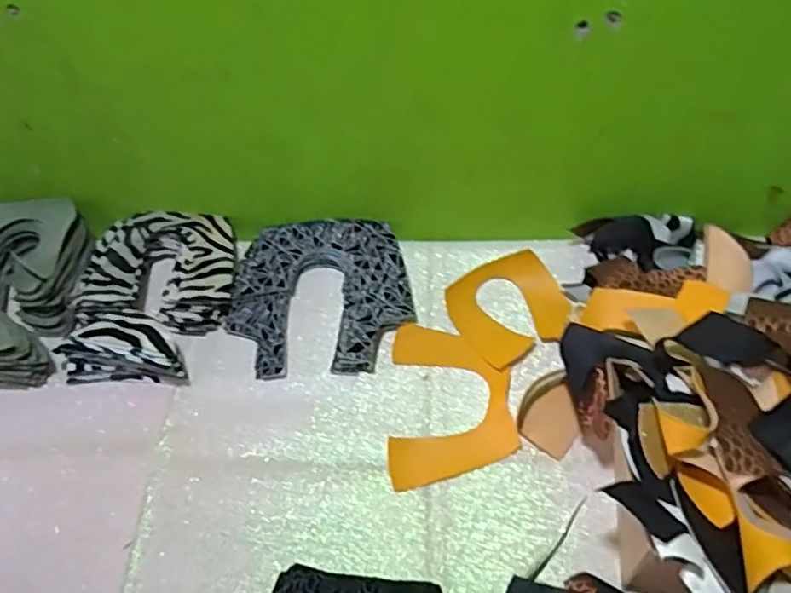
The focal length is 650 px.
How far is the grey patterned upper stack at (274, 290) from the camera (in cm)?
70.1
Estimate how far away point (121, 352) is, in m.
0.639
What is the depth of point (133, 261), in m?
0.703
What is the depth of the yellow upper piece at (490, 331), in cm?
68.3
